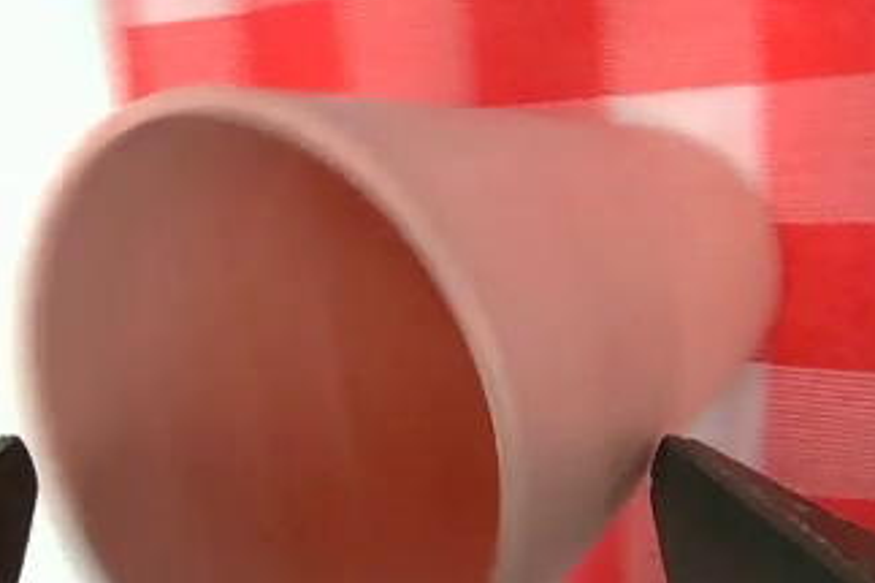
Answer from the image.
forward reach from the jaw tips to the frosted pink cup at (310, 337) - 3.5 cm
